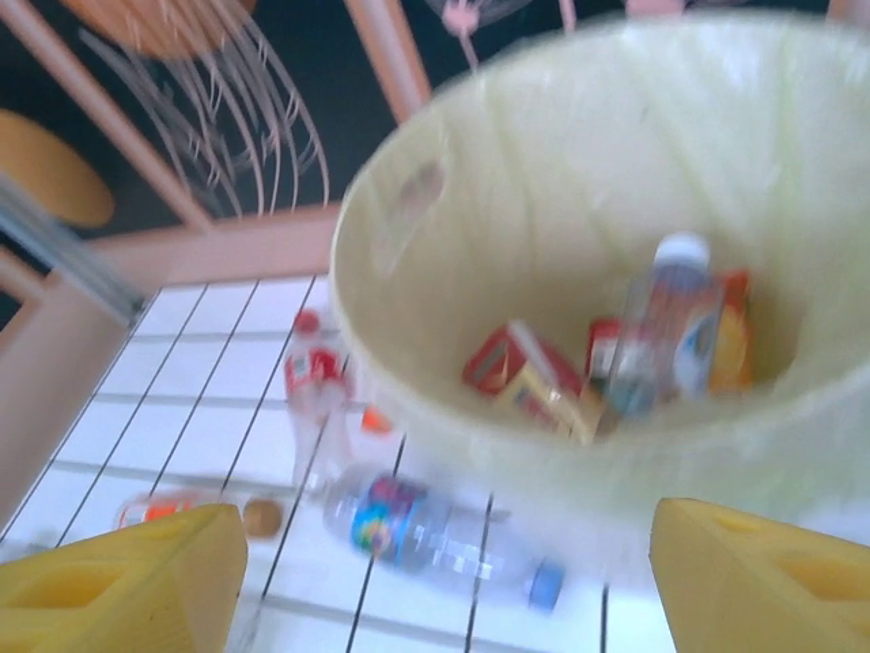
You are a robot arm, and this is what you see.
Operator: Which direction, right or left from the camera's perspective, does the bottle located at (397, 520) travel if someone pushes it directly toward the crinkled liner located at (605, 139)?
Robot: right
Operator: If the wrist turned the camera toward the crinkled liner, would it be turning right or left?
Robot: right
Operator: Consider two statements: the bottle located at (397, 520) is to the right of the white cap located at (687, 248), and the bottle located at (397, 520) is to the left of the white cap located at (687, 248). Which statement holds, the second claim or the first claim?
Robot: the second claim
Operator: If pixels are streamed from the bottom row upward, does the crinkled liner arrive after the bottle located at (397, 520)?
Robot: yes
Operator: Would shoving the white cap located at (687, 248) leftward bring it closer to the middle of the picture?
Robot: yes
